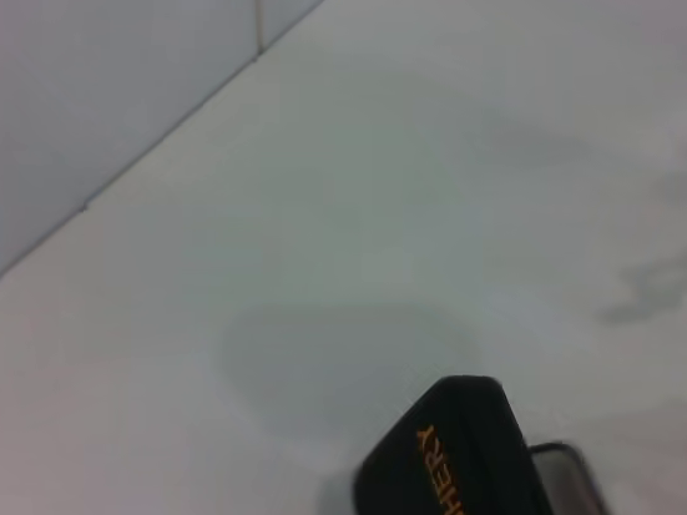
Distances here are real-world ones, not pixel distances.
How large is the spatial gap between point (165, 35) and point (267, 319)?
13.3 centimetres

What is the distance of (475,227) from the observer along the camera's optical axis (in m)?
0.342

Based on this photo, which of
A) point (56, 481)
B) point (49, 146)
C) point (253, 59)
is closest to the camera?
point (56, 481)

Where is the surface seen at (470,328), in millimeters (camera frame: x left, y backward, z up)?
(-51, -307, -29)

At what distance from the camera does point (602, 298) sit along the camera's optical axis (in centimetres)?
32.1

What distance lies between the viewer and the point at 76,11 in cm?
27.9

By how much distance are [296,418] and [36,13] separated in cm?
16.9

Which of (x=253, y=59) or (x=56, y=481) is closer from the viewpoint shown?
(x=56, y=481)

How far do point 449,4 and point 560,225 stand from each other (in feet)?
0.574

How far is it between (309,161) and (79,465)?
17.4 centimetres

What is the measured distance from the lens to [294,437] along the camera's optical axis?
272mm

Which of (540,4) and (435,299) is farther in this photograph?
(540,4)

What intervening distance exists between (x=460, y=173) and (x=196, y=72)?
0.444ft

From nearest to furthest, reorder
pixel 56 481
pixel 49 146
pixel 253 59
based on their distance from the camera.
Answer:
pixel 56 481, pixel 49 146, pixel 253 59

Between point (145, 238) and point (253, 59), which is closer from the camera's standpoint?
point (145, 238)

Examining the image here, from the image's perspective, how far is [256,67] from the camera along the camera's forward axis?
1.327 ft

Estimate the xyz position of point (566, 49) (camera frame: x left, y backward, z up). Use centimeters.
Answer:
(-12.3, -43.1, 11.5)

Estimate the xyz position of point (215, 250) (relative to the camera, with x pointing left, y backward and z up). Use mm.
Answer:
(55, -325, 3)

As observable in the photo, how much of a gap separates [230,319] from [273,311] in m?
0.018

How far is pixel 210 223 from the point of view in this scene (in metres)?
0.335

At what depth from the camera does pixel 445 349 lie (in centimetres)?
30.0

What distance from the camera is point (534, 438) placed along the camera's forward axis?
0.911ft

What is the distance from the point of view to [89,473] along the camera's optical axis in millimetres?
259
